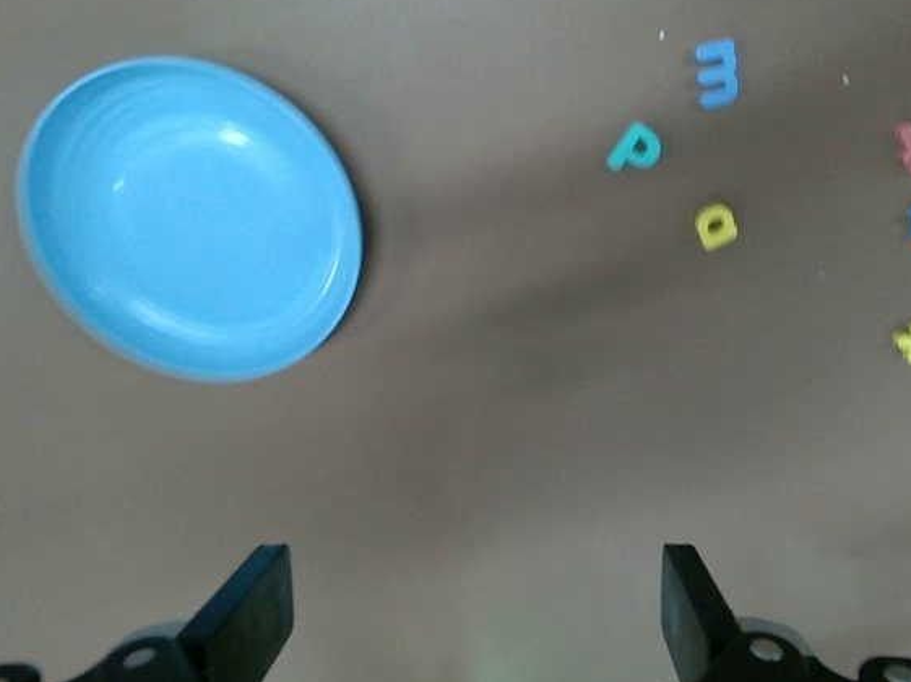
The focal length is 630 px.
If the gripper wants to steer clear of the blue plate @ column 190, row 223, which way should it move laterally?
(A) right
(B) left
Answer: (A)
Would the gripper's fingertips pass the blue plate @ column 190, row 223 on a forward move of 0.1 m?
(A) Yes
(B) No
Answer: (B)
